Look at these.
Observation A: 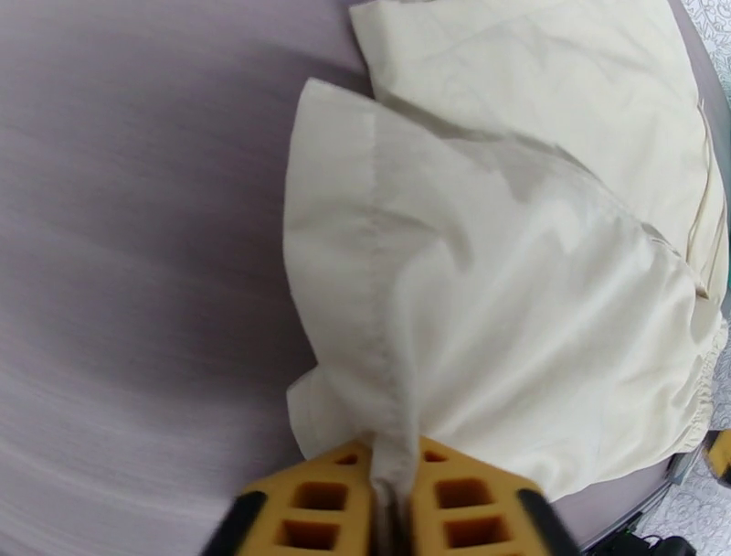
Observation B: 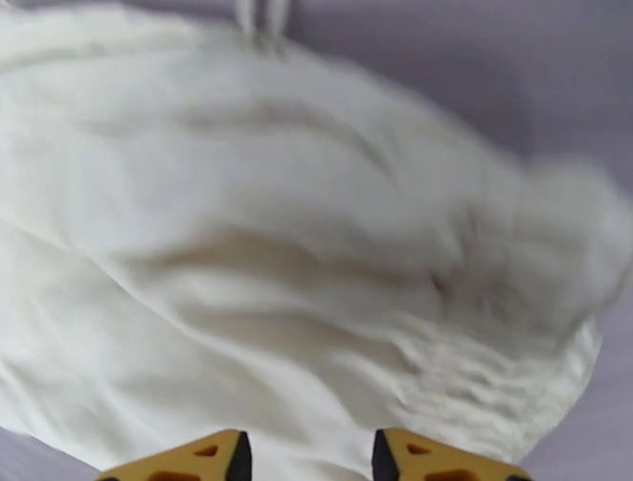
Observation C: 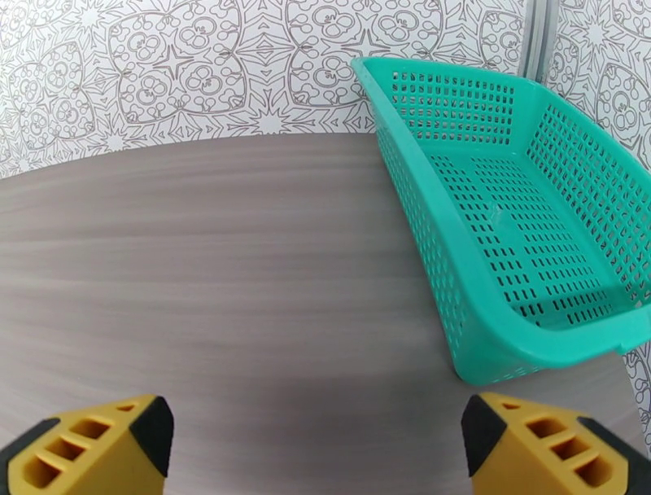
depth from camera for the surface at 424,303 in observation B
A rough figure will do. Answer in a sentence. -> The depth is 15 cm.
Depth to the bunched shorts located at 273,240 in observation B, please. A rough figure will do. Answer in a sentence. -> It's roughly 16 cm from the lens.
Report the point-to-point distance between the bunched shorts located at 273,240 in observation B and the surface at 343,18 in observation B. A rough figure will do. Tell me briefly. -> About 10 cm, straight-line.
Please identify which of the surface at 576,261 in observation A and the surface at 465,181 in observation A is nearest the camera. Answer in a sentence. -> The surface at 465,181 in observation A is closer to the camera.
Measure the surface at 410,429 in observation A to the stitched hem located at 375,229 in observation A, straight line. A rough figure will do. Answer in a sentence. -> I'd say 6 cm.
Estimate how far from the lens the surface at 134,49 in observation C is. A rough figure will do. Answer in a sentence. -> That's 33 cm.
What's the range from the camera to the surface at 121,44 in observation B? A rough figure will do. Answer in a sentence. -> Its depth is about 17 cm.
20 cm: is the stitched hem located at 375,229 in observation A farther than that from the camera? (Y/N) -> N
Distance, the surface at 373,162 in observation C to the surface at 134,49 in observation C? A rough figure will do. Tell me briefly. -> Just about 35 cm.
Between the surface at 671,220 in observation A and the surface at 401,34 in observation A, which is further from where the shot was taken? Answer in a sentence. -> That would be the surface at 671,220 in observation A.
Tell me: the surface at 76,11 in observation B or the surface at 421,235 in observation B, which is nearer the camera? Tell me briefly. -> the surface at 421,235 in observation B
